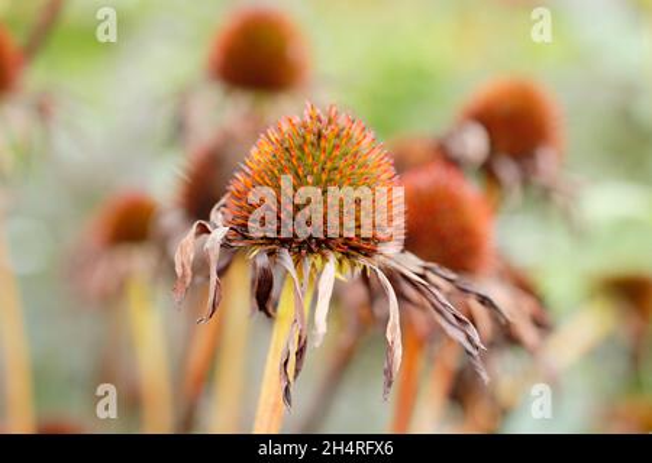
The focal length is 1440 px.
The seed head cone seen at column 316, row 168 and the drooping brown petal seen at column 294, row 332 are 4 cm apart.
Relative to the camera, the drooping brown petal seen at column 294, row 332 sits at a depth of 27 cm.
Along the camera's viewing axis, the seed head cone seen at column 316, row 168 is 28 cm out.
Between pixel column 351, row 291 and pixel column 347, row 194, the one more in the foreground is pixel column 347, row 194.
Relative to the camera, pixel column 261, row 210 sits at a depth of 28 cm.
